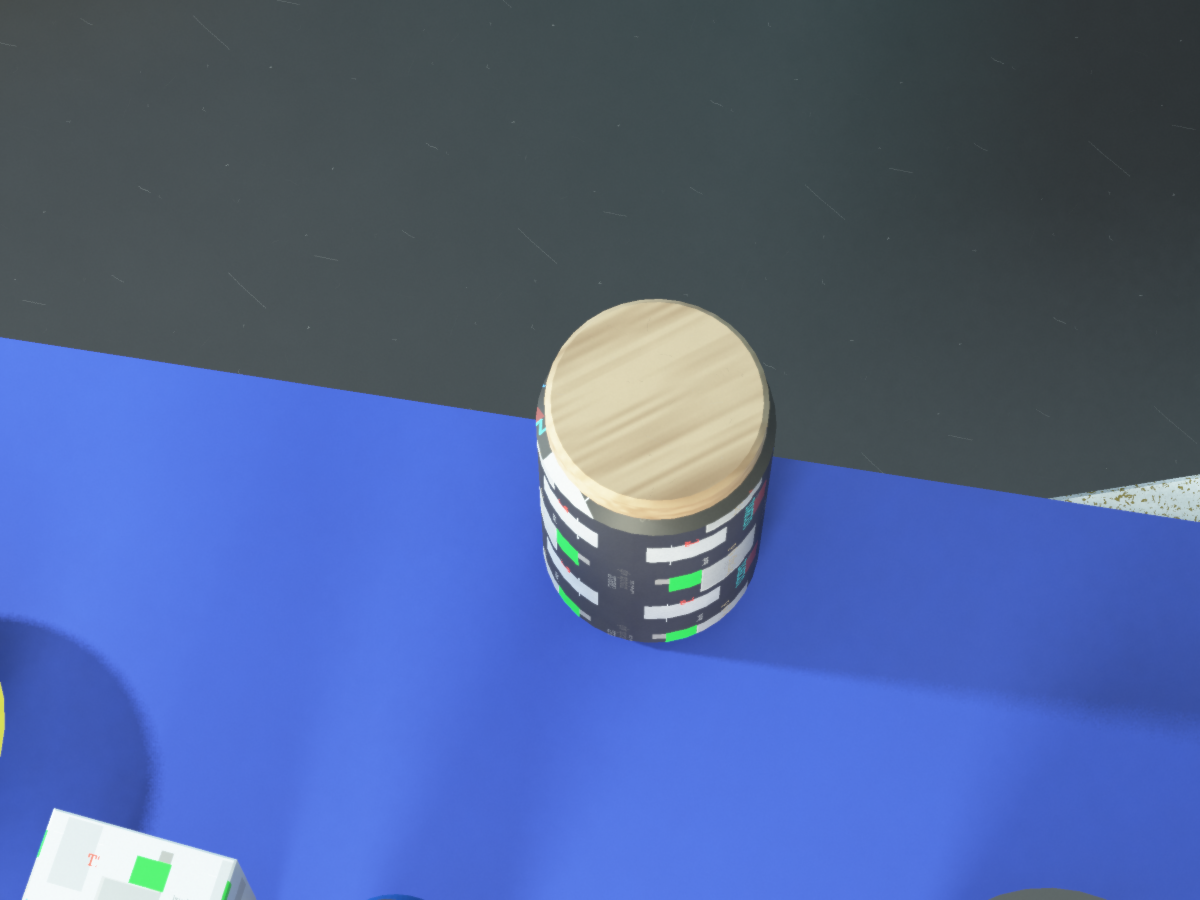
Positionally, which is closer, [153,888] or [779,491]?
[153,888]

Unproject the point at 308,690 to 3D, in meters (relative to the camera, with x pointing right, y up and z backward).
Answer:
(-0.108, -0.089, -1.143)

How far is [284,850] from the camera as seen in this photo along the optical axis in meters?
1.12

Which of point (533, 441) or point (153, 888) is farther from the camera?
point (533, 441)

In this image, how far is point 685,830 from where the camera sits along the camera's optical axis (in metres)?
1.12

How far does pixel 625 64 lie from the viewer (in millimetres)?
2059

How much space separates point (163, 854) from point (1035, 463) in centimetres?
104.7

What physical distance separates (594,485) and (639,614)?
0.11 m

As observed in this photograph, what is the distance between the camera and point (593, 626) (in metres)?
1.14

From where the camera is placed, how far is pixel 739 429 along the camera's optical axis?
1.02 m

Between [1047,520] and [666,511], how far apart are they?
8.22 inches

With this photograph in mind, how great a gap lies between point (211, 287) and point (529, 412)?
0.735 ft

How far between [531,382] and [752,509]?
0.93m

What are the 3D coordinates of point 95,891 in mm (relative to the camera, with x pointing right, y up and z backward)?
(-163, -143, -1003)

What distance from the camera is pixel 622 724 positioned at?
113.8 cm

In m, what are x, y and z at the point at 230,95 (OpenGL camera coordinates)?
(-0.245, 0.235, -2.052)

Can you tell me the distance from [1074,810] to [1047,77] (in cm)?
101.1

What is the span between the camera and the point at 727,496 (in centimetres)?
103.0

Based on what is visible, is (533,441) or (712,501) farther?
(533,441)

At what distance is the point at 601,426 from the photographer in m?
1.02

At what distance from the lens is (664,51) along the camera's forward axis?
206.3 cm
